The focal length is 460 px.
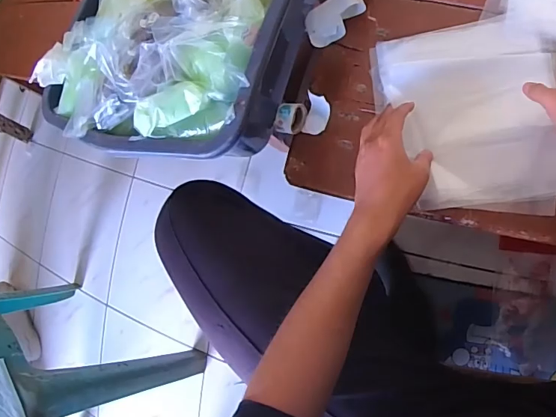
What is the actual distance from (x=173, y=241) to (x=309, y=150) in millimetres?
198

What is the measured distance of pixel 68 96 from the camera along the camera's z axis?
0.560m

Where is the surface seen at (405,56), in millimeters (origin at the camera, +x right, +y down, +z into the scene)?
(149, -185, 521)

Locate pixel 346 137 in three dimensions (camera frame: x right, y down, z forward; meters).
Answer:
(0.082, -0.085, 0.545)

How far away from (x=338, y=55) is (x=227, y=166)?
44.6cm

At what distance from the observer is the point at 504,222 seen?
1.508ft

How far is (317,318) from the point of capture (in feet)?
1.330

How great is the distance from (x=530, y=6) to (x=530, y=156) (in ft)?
0.659

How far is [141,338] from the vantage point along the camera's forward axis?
3.285 feet

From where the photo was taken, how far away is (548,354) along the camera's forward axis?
2.093ft

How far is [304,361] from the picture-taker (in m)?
0.398

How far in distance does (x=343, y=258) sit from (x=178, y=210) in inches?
7.75

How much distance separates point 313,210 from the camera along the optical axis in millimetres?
857

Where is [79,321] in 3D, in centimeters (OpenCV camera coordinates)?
(-53.0, 27.9, 107.1)

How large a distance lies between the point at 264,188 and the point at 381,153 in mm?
491

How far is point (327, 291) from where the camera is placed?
0.415 m

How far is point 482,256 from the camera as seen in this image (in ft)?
2.362
